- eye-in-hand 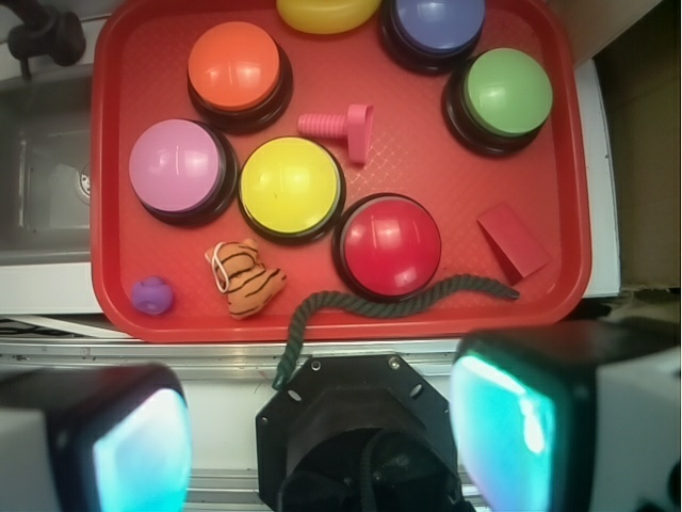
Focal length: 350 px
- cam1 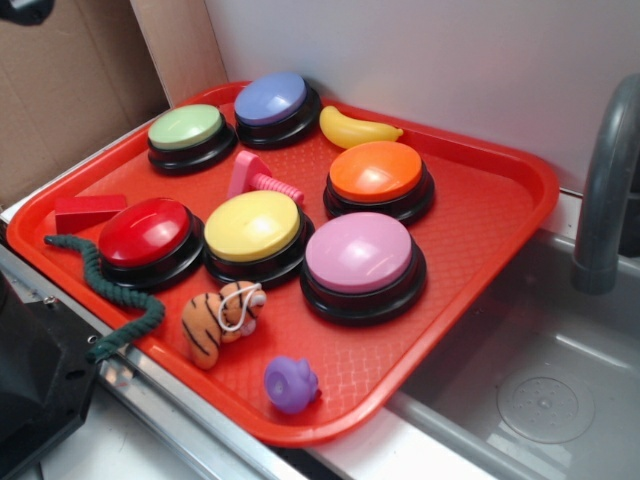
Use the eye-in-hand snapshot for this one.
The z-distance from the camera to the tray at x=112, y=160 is 29.4cm.
